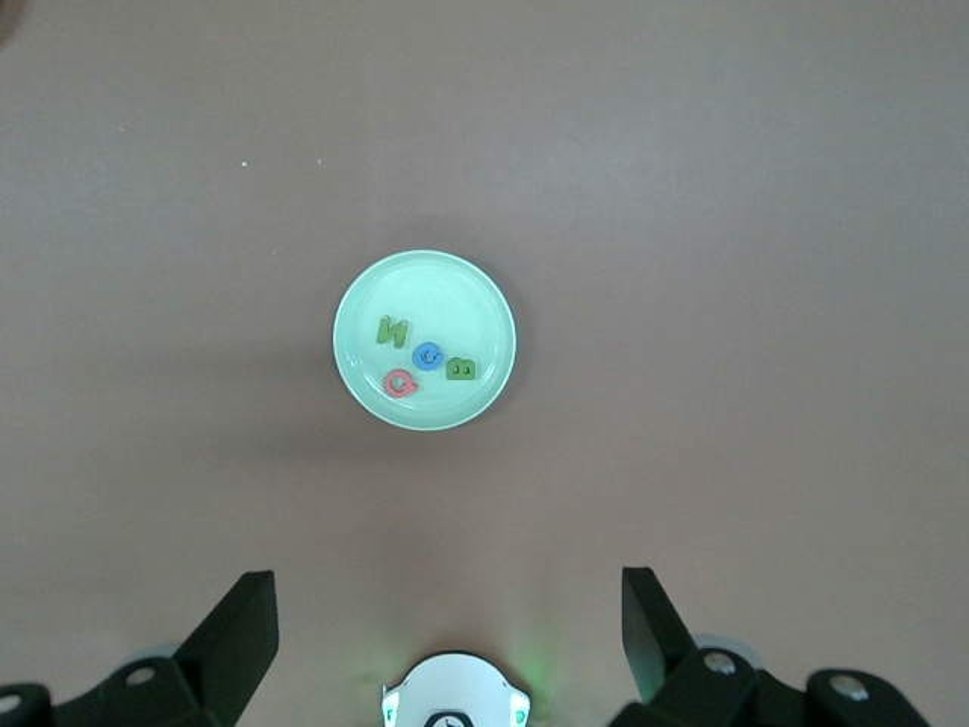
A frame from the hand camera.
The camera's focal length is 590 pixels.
The light green plate width? Give it in millimetres.

about 199 millimetres

What depth would a depth sensor at the camera report for the light green plate? Give it in millimetres.

about 659 millimetres

